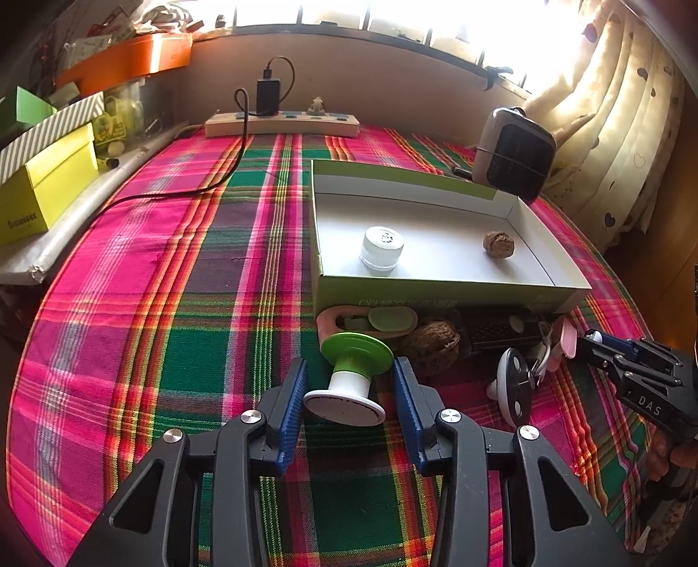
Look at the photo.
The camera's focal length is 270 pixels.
From the camera's point of view, which is nearer: the plaid table seen at x=131, y=279 or the green-and-white spool seen at x=351, y=377?
green-and-white spool
From the camera's point of view, which is nearer: the surface at x=413, y=305 or the surface at x=480, y=148?
surface at x=413, y=305
From the camera's point of view, which is nearer: the surface at x=318, y=115 or the surface at x=513, y=285?
surface at x=513, y=285
From the camera's point of view, which is nearer: the surface at x=268, y=491 or the surface at x=148, y=159?
surface at x=268, y=491
